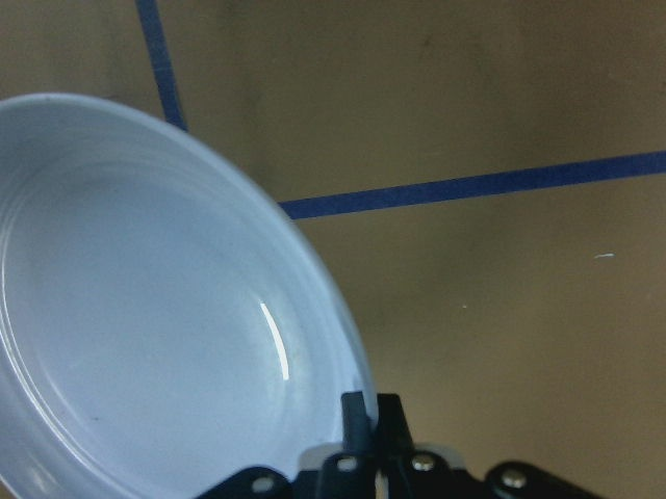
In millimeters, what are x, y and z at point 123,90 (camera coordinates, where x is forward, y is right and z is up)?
(239, -105, 78)

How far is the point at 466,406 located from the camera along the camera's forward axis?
0.262m

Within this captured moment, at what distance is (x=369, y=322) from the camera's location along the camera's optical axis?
0.839 ft

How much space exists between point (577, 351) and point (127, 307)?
21.7 centimetres

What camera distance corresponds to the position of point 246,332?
21.1 centimetres

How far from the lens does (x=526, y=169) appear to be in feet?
0.732

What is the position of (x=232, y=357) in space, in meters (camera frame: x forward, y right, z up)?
(0.211, -0.045, -0.047)

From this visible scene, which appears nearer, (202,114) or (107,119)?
(107,119)

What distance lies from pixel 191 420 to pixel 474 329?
0.471 ft

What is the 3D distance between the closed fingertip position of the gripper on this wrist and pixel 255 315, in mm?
74

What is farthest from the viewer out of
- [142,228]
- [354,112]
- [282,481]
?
[354,112]

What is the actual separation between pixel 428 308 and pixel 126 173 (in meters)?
0.155

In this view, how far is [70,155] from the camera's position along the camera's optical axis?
0.632ft

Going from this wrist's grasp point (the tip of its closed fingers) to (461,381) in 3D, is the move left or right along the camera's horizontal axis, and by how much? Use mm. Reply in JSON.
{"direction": "right", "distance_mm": 56}

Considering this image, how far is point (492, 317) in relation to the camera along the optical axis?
0.807 ft

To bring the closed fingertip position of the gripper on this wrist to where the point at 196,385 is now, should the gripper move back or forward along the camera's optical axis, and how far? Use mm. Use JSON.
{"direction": "forward", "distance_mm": 52}

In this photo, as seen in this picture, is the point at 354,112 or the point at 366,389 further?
the point at 354,112

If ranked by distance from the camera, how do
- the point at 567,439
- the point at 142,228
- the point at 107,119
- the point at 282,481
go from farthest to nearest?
the point at 567,439 → the point at 142,228 → the point at 107,119 → the point at 282,481

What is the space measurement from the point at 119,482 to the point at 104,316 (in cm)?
8.3

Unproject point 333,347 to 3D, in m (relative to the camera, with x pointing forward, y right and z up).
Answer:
(0.177, -0.001, -0.036)

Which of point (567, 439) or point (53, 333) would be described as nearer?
point (53, 333)

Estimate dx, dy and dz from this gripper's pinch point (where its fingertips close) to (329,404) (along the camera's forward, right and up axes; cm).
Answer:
(2.6, -1.4, -0.2)

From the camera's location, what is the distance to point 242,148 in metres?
0.239

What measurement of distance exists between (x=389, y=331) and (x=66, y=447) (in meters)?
0.167

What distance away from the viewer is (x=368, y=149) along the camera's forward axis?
23.1 cm

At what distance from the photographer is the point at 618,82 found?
207 millimetres

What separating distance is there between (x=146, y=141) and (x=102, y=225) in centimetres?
4.1
